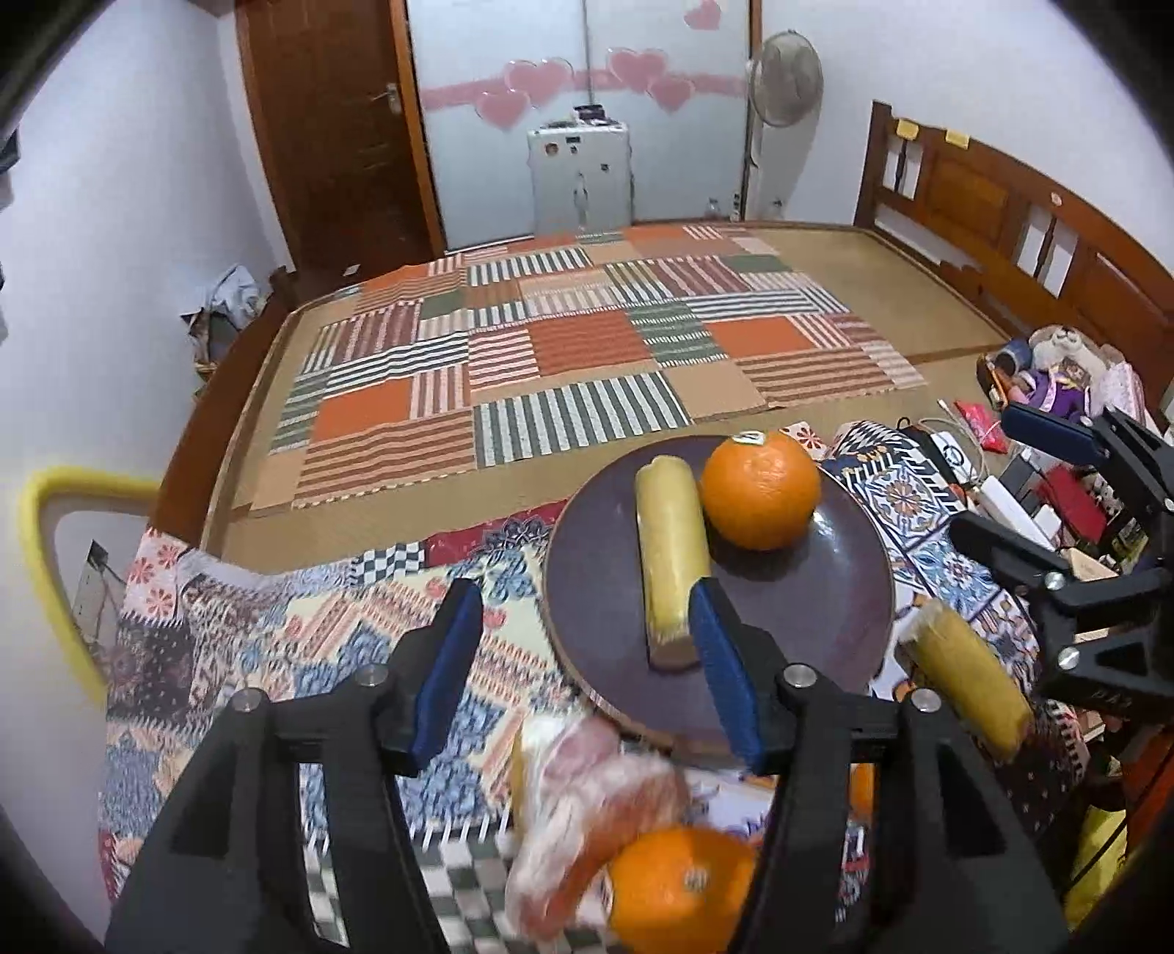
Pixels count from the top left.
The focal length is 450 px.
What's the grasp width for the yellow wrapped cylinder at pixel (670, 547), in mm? About 37 millimetres, judging by the image.
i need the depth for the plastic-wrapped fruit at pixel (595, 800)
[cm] The depth is 14.1 centimetres.
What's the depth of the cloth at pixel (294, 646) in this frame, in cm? Around 23.0 centimetres.
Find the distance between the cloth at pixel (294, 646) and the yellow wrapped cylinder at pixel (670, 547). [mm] approx 242 millimetres
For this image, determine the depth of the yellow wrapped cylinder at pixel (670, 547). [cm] Roughly 21.9 centimetres from the viewpoint.
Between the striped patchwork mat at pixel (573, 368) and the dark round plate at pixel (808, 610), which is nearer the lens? The dark round plate is nearer the lens.
